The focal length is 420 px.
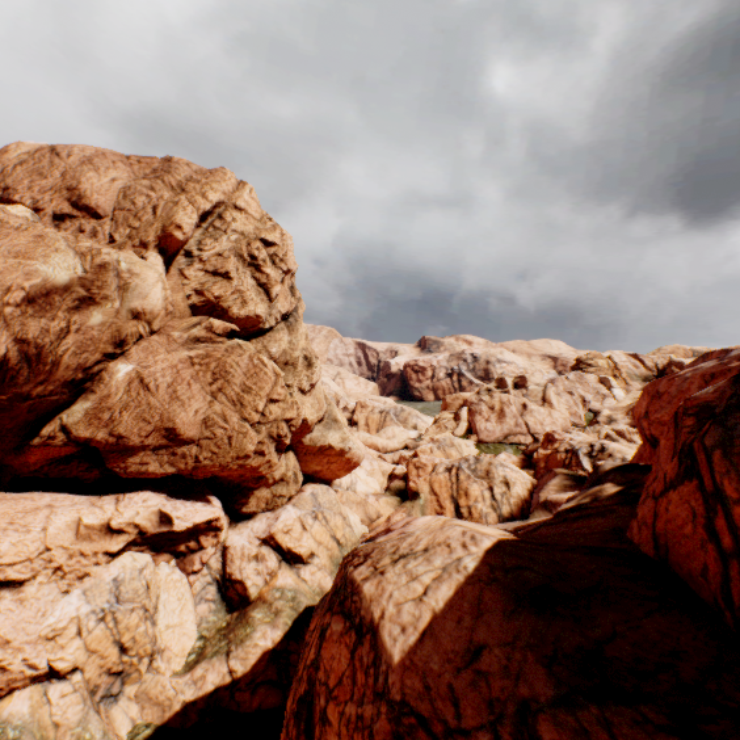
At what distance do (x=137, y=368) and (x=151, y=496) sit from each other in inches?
310

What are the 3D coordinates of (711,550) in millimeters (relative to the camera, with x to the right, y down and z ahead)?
(7600, 4003, 9716)

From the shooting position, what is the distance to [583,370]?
6490cm

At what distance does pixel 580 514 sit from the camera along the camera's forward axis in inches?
731

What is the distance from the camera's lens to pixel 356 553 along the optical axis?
47.9ft

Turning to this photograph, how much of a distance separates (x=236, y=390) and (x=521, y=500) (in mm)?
27694

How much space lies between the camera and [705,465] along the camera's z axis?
960 cm

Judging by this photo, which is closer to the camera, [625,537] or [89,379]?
[625,537]

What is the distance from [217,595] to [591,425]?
4774cm

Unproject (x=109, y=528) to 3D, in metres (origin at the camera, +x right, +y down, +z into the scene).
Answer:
(-13.71, 8.28, 22.10)

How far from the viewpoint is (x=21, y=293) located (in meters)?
16.2

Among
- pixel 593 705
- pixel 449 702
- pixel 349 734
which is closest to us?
pixel 593 705

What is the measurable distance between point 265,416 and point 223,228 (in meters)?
14.1

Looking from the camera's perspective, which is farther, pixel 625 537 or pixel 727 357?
pixel 625 537

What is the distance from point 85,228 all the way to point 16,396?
13722mm

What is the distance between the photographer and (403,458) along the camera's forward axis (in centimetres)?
5049

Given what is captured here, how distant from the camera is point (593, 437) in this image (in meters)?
51.5

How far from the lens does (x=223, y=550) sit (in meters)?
29.9

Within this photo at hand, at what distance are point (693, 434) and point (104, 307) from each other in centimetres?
2471

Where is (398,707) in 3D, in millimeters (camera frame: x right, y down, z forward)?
(572, 7049, 9100)

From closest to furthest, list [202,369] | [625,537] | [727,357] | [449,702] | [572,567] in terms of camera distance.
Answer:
[449,702]
[572,567]
[727,357]
[625,537]
[202,369]

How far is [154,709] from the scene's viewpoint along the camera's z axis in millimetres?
21956
